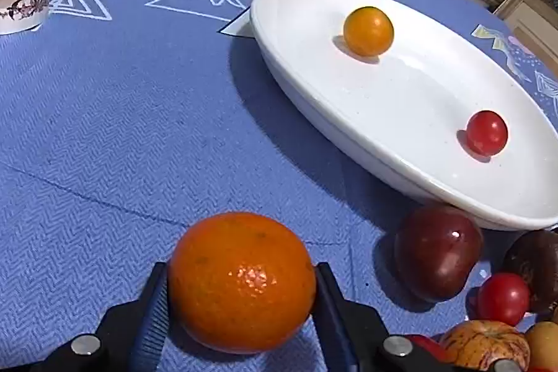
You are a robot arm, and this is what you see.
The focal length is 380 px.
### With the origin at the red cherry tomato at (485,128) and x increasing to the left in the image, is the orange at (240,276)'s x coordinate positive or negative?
positive

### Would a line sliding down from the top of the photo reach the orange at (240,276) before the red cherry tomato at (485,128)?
no

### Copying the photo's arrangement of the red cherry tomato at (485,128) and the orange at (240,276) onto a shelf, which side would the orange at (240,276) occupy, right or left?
left

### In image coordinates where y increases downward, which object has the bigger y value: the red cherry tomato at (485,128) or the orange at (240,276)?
the orange

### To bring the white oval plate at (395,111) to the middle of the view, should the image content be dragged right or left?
left

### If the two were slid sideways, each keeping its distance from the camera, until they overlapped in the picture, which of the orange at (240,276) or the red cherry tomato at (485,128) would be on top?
the orange

